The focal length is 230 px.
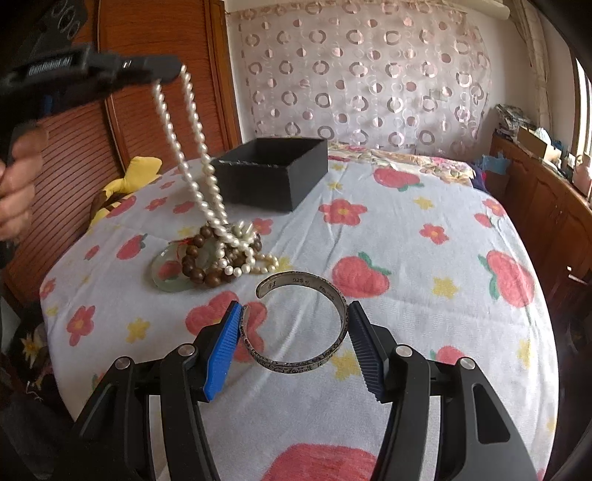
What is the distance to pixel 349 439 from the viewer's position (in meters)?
0.091

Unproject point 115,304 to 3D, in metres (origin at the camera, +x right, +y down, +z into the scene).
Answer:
(-0.183, 0.056, 0.174)

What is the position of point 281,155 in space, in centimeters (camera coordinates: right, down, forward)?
(-2.2, -14.9, 34.3)

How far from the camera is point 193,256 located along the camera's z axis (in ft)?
0.624

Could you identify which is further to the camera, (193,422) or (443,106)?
(443,106)

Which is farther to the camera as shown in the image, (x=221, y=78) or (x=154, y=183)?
(x=221, y=78)

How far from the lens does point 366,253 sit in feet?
0.662

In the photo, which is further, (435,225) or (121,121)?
(121,121)

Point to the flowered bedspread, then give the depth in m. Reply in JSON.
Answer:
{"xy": [407, 236], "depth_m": 0.215}

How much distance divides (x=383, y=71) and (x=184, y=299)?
2084 millimetres

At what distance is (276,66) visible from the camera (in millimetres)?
1601

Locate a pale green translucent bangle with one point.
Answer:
(162, 275)

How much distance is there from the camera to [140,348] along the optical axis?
140 millimetres

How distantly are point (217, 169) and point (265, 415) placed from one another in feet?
0.866

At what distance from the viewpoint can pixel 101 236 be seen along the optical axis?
278 millimetres

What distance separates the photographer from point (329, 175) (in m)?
0.336

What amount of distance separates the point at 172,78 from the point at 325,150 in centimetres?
23.8

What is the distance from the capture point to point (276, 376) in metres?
0.126

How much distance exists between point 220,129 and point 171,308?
1.348 metres
